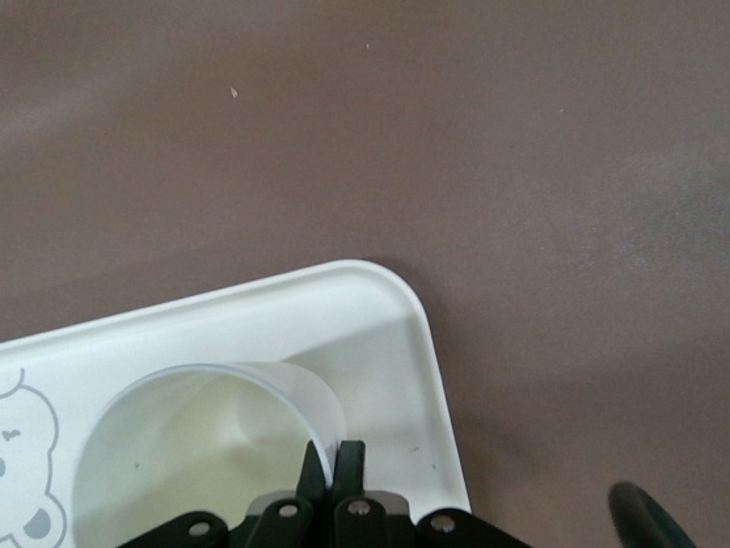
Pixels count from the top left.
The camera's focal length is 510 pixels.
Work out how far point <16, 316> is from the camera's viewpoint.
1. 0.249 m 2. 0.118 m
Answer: 1
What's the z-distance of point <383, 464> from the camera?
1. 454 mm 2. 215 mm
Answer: 2
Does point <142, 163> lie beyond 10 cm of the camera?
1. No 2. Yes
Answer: 2
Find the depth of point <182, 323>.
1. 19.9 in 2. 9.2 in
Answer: 2
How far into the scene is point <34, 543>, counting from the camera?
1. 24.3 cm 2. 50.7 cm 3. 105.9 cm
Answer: 1
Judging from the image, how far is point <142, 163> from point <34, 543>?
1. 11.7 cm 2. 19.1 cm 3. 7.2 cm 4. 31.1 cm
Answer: 2
